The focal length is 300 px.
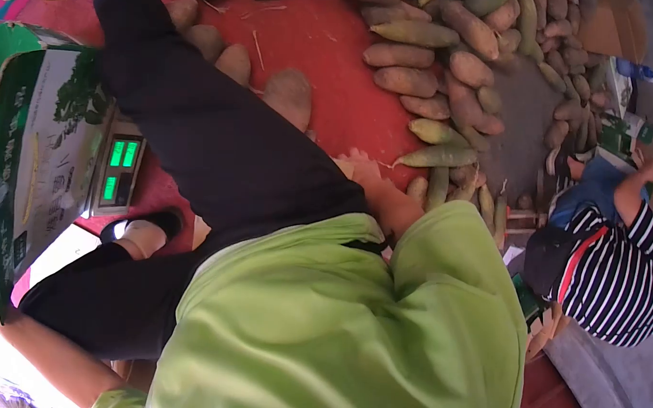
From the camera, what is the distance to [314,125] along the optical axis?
0.640 metres

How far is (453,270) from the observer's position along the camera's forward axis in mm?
231

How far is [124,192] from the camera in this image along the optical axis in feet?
1.784

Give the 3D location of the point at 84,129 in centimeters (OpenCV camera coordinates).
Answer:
(-36.2, -11.8, 32.7)

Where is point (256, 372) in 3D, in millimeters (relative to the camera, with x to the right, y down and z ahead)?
(-46, 122, 183)

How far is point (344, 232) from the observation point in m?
0.346

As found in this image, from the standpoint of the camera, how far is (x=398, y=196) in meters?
0.443

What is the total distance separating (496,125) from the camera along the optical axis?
701 mm

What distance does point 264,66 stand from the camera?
1.826 feet

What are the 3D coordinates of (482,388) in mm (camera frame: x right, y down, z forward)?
(100, 107, 133)

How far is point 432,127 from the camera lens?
0.655 m

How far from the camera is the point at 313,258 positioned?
30.4 cm

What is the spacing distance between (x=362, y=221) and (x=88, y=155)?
47.1 centimetres
